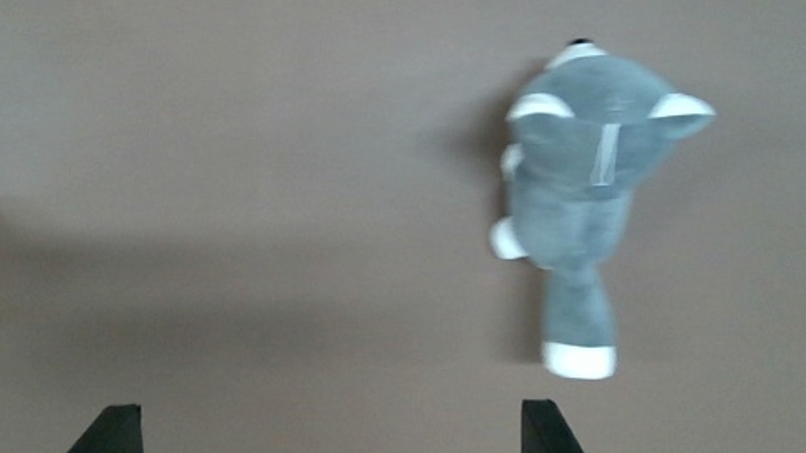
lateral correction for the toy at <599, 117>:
right
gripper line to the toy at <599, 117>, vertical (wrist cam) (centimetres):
up: 7
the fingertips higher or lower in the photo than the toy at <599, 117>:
lower
